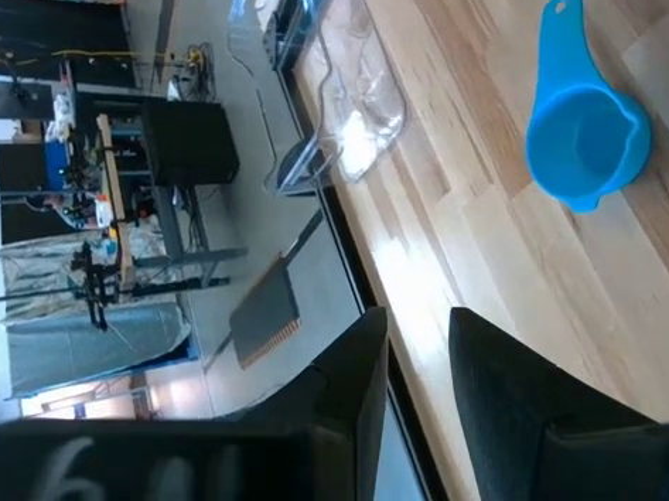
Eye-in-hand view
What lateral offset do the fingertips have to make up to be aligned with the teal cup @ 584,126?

right: 5 in

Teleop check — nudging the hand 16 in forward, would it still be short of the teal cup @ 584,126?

no

